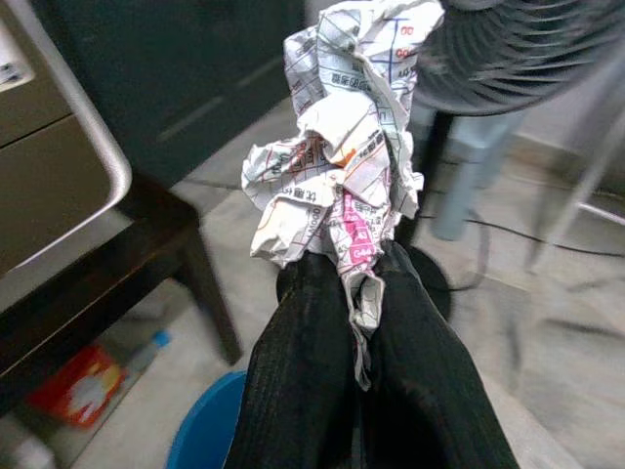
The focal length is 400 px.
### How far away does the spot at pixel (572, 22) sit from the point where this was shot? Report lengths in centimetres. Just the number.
33.2

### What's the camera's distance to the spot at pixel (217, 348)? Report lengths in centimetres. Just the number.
75.4

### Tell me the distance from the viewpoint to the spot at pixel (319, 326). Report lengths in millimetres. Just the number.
63

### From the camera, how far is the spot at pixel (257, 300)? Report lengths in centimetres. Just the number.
87.3

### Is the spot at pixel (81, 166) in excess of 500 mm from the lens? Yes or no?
no

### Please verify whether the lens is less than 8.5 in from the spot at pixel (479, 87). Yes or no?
no

